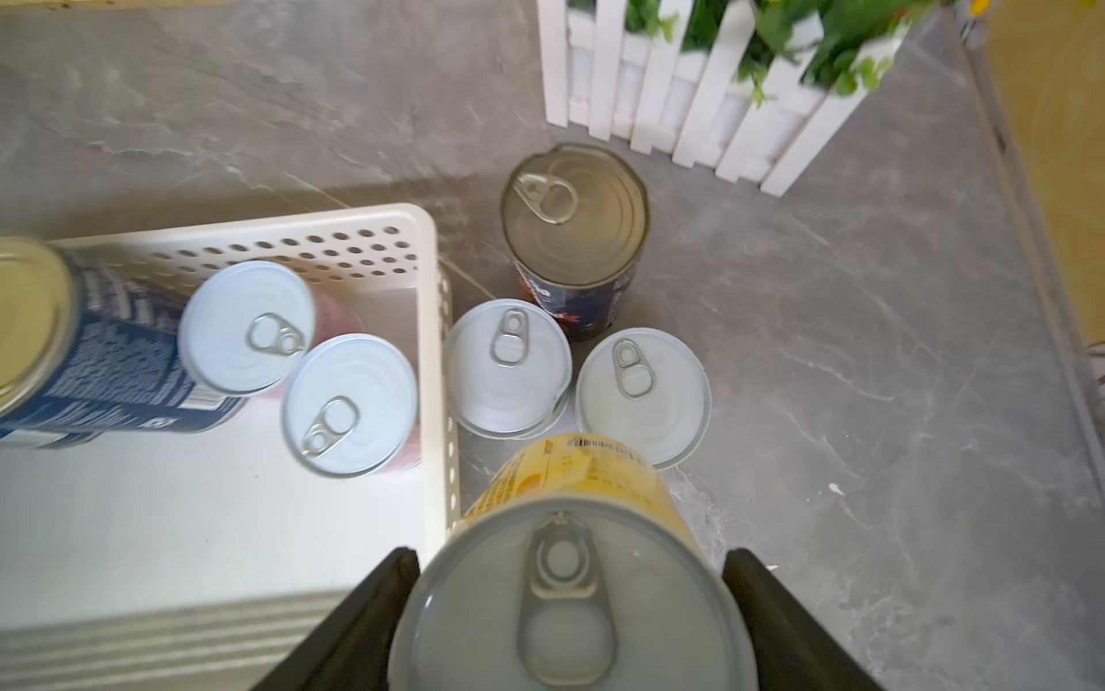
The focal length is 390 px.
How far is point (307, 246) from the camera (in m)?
0.231
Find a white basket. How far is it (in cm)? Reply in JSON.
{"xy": [159, 521], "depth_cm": 25.8}
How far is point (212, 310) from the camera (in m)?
0.224
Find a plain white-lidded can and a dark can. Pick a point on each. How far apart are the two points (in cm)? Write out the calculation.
Plain white-lidded can: pixel (255, 320), depth ~ 22.3 cm
Dark can: pixel (573, 195), depth ~ 18.8 cm
Offset across the image ~ 19.0 cm
Depth offset = 22.3 - 18.8 = 3.5 cm
Straight-line distance = sqrt(offset across the image**2 + depth offset**2) = sqrt(19.0**2 + 3.5**2) = 19.3 cm
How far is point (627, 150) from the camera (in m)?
0.319
